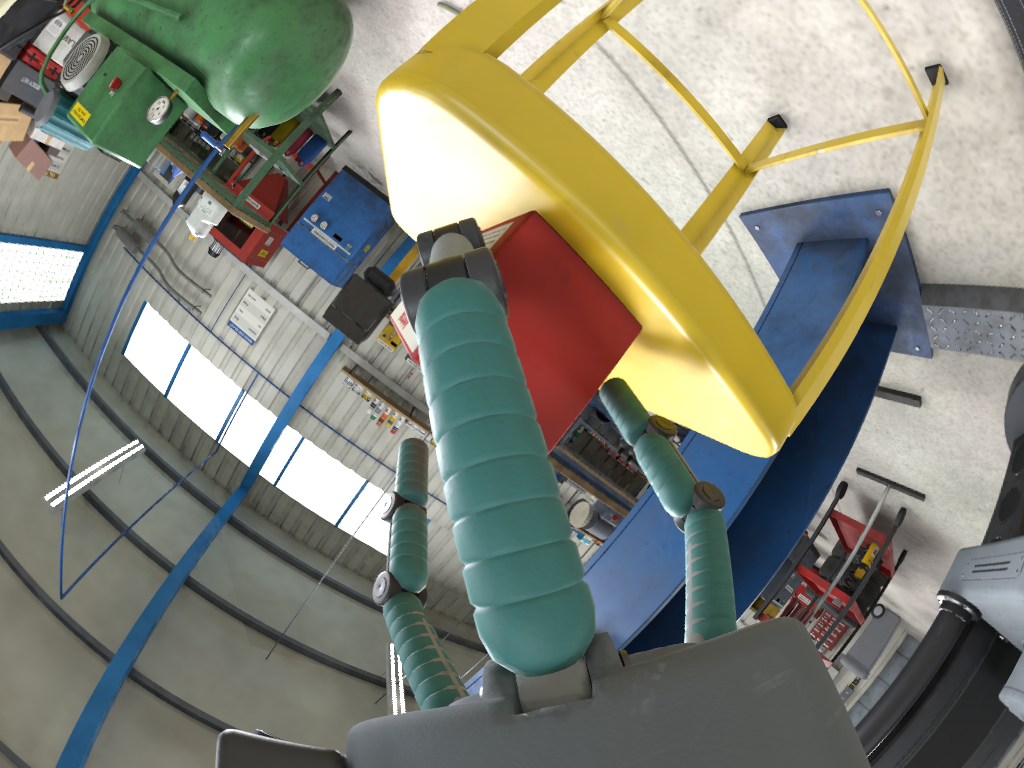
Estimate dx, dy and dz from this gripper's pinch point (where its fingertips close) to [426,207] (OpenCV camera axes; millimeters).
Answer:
(-47, -106, 43)

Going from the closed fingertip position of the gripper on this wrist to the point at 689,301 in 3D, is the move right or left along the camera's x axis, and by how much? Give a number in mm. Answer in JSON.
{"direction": "right", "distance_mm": 72}

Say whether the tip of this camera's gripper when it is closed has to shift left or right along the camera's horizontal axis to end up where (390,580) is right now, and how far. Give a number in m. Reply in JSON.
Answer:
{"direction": "left", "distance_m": 0.040}

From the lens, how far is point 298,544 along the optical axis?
13.438 ft

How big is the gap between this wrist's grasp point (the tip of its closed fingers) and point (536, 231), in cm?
6.9

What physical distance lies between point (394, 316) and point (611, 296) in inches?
5.98

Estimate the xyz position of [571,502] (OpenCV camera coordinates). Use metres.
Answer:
(0.812, 1.617, 5.074)

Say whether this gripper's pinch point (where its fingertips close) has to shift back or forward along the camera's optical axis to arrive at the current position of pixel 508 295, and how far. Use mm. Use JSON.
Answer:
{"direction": "back", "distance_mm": 40}

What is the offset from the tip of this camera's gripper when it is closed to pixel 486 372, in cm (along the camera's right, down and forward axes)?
(0.3, 0.2, -12.2)

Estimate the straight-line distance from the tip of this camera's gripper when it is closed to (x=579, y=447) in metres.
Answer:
4.901

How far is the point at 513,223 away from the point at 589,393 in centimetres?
7.5

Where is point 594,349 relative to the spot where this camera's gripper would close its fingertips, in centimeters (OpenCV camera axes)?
(4.0, -1.0, -2.2)

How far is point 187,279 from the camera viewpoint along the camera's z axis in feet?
10.470

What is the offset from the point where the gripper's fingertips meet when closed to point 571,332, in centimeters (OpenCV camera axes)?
(2.9, -1.6, -2.8)

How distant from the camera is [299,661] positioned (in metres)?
2.553

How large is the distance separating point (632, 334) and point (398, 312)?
152 mm

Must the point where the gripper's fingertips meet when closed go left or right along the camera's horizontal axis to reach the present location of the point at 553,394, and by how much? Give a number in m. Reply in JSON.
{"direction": "right", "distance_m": 0.023}

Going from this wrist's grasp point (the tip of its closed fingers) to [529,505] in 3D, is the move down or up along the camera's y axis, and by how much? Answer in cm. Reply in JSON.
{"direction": "down", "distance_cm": 1.8}

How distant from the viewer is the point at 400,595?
0.126 meters

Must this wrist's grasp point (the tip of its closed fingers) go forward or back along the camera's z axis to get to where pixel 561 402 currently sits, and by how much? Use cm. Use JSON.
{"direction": "back", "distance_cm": 2.1}
